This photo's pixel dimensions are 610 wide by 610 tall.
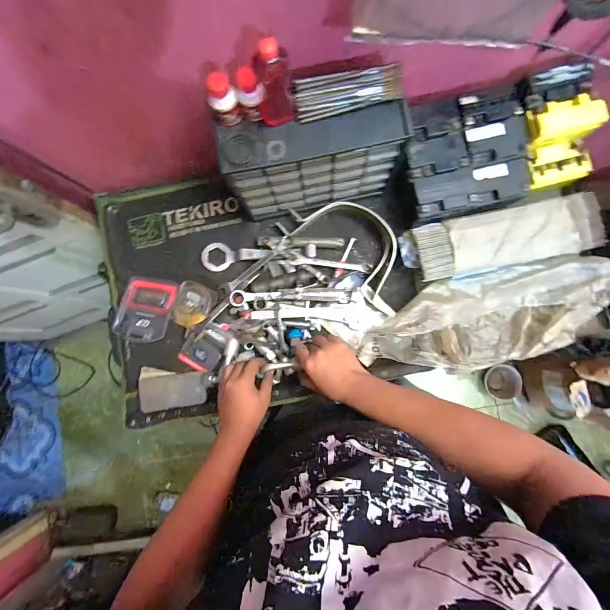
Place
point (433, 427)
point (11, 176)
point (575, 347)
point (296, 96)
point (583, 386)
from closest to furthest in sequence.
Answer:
point (433, 427), point (296, 96), point (11, 176), point (583, 386), point (575, 347)

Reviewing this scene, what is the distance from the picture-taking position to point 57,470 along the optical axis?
1401mm

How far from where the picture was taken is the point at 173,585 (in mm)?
369

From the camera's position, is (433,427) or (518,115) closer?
(433,427)

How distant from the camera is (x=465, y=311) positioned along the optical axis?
615 millimetres

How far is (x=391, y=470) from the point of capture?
302 mm

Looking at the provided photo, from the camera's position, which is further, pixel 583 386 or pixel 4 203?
pixel 583 386

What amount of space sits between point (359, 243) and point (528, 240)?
0.316m

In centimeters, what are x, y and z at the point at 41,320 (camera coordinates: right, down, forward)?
(-99.8, 5.8, 118.4)

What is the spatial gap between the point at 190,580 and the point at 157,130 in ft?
2.527

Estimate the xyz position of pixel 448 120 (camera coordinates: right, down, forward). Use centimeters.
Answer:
(26.6, -34.3, 58.0)

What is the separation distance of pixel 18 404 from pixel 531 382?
2216 millimetres

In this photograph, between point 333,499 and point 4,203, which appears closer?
point 333,499

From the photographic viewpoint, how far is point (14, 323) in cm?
111.7

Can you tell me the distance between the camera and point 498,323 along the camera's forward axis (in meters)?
0.633

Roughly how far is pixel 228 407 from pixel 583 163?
0.774 m

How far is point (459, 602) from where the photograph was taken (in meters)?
0.186

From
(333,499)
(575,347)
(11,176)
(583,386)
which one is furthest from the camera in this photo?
(575,347)

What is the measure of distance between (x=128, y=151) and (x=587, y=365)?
4.547 ft

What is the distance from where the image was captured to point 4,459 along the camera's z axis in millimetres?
1371

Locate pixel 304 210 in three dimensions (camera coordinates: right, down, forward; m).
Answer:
(0.000, -0.199, 0.660)

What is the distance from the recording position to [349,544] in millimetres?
248

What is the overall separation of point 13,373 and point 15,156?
133.9cm
